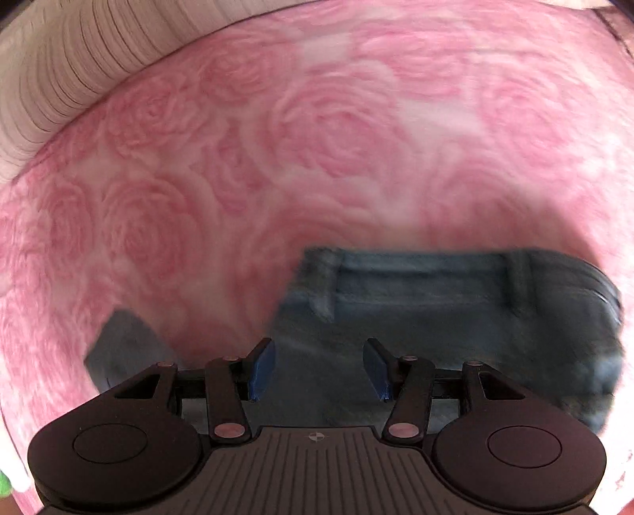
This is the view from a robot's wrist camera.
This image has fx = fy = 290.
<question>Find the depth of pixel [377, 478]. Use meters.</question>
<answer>About 0.043 m</answer>
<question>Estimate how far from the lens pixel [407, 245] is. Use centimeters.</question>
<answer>About 20.1 cm</answer>
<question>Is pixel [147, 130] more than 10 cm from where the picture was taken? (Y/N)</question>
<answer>Y</answer>
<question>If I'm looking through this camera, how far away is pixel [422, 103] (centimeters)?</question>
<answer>About 20.3 cm</answer>
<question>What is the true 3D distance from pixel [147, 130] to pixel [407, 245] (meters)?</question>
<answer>About 0.246 m</answer>
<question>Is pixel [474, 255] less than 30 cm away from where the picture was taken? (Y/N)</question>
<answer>Y</answer>
